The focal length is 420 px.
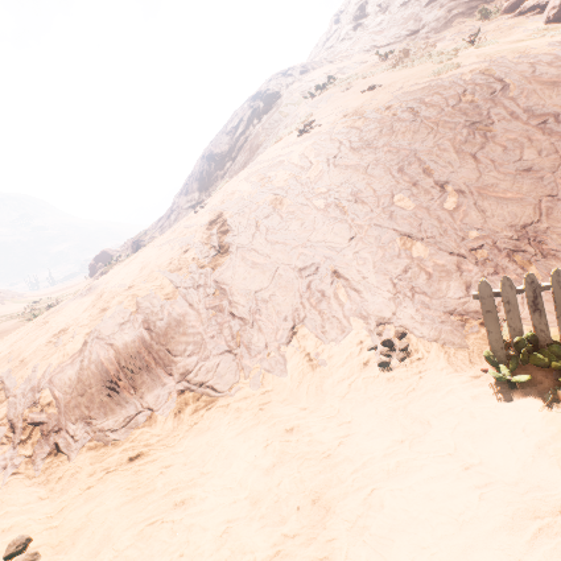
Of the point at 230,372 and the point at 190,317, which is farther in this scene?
the point at 190,317

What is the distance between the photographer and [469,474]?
135 inches

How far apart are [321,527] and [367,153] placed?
7.76m

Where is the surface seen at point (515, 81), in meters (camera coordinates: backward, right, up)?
(-9.01, 4.85, 4.15)

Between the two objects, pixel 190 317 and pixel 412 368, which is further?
pixel 190 317

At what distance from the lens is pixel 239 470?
4202mm

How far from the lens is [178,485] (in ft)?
13.9

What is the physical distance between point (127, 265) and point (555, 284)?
8097mm

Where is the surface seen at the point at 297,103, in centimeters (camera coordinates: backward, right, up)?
(-2116, 81, 890)

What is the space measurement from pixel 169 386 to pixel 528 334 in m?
4.63

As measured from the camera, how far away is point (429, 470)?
3541 mm

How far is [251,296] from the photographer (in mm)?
7115

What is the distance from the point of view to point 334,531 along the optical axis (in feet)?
10.4

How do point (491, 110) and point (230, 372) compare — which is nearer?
point (230, 372)

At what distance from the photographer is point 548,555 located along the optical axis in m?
2.61

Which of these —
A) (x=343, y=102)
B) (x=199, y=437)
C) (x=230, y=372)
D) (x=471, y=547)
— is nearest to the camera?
(x=471, y=547)

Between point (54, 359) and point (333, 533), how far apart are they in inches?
196

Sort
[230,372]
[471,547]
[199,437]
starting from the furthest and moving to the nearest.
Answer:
[230,372], [199,437], [471,547]

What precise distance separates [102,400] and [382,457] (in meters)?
3.99

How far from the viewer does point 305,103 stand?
1956 cm

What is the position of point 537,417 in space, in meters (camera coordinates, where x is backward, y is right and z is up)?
(-3.89, 2.26, -1.21)

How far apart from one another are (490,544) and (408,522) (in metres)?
0.54

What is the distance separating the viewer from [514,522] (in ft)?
9.53
